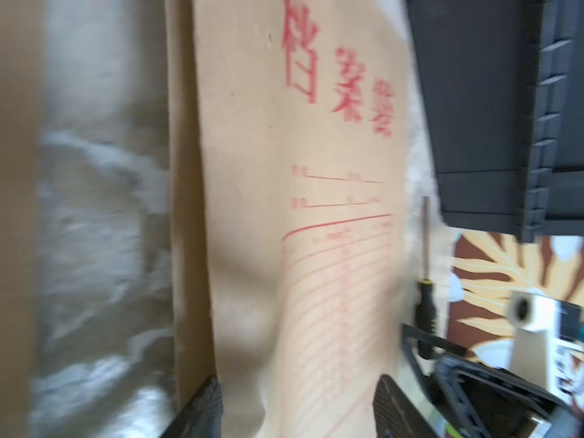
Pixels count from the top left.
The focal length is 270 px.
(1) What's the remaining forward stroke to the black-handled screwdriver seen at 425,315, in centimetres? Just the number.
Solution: 20
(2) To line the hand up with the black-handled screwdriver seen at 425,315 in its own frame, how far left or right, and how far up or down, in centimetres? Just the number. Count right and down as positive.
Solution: [15, 15]
